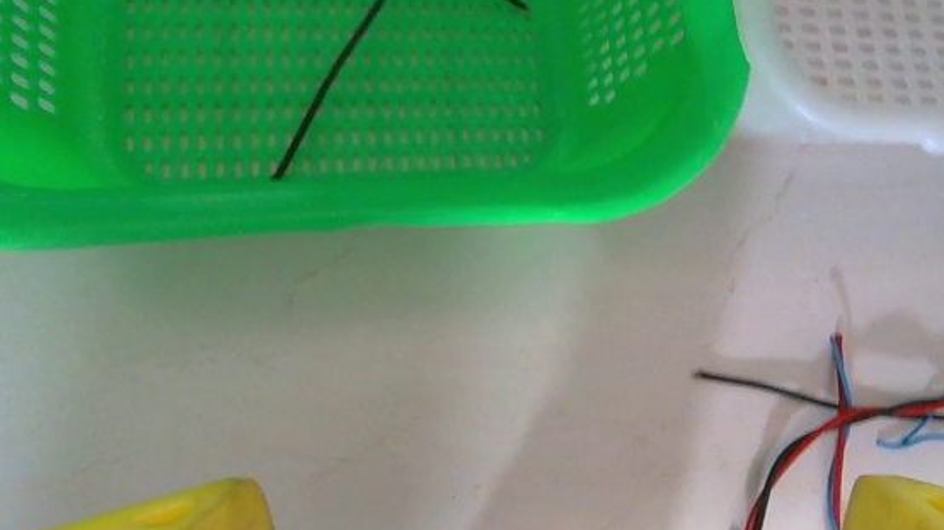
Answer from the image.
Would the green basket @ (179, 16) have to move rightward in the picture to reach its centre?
Yes

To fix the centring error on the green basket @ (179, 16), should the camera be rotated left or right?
Left

